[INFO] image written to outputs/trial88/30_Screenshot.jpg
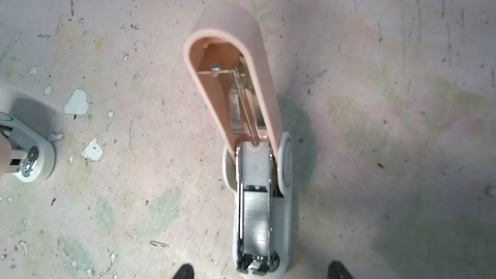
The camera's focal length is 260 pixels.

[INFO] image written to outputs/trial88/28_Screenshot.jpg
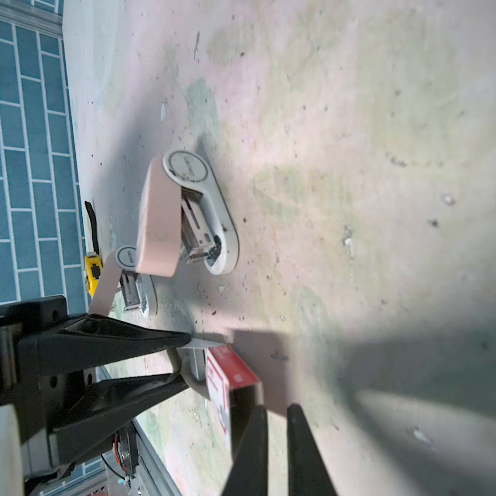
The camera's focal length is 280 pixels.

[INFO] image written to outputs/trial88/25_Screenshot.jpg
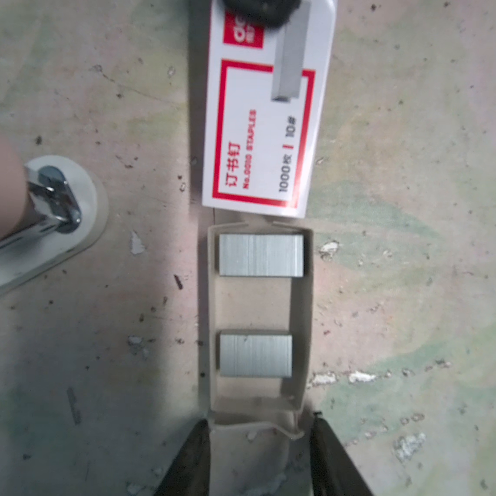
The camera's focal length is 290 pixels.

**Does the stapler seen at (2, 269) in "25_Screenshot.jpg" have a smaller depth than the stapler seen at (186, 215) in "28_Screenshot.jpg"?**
yes

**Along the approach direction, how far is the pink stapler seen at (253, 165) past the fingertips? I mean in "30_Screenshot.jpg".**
0.037 m

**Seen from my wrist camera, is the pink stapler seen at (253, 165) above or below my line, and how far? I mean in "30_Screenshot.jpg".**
up 0.019 m

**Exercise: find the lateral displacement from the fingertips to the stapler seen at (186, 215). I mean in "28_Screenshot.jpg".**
left 0.041 m

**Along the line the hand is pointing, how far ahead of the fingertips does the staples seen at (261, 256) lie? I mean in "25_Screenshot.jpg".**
0.021 m

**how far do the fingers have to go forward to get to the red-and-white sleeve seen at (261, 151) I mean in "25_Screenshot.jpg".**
0.023 m

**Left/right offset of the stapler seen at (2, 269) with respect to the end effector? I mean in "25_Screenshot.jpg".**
left 0.077 m

